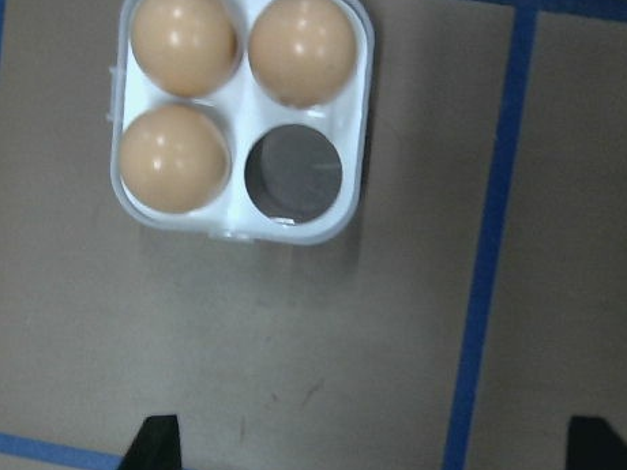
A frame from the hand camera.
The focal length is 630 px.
Straight-line distance, the surface at 334,215 to the tray at 239,111: 5.8 cm.
The camera is separated from the tray at 239,111 by 25.9 cm.
In camera coordinates, the surface at 391,131 has a depth of 28.3 cm.
In this image, the depth of the surface at 484,405 is roughly 29.0 cm.
The segment joining the surface at 389,63 and the surface at 391,131 has a length of 3.0 cm.
The distance between the lens and the surface at 389,63 is 28.0 cm.
In the real scene, the surface at 186,358 and the surface at 484,405 are separated by 14.0 cm, point to point.
The range from the camera to the surface at 334,215 is 26.1 cm.
